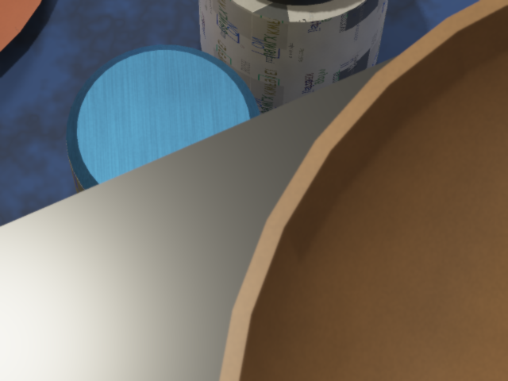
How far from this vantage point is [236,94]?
1.838 feet

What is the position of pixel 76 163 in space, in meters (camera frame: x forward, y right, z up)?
(0.553, -0.059, 0.009)

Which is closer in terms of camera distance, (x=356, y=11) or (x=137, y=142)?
(x=137, y=142)

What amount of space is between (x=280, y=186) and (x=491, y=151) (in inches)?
1.74

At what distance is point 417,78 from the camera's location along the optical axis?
0.282 metres

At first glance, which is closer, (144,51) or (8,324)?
(8,324)

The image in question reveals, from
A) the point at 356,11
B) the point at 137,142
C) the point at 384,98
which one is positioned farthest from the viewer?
the point at 356,11

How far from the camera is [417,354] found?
0.981 ft

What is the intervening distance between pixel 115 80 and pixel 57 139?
0.130 metres

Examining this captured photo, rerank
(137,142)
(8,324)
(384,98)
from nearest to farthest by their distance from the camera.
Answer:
1. (384,98)
2. (8,324)
3. (137,142)

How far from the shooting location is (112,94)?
560 millimetres

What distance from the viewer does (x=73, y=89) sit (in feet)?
2.278

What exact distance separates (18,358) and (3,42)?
38.8 centimetres

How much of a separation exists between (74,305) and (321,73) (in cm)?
34.5

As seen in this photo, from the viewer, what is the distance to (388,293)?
295 mm

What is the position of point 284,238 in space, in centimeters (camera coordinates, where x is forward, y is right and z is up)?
(27.0, 0.5, -0.8)

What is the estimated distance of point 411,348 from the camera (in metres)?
0.298

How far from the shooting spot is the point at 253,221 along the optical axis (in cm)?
32.1

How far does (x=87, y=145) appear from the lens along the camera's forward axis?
0.553m

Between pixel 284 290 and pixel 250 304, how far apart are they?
12mm

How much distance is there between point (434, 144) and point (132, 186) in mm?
63

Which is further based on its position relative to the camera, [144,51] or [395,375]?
[144,51]

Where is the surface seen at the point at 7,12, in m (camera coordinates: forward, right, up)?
(0.690, -0.102, 0.074)
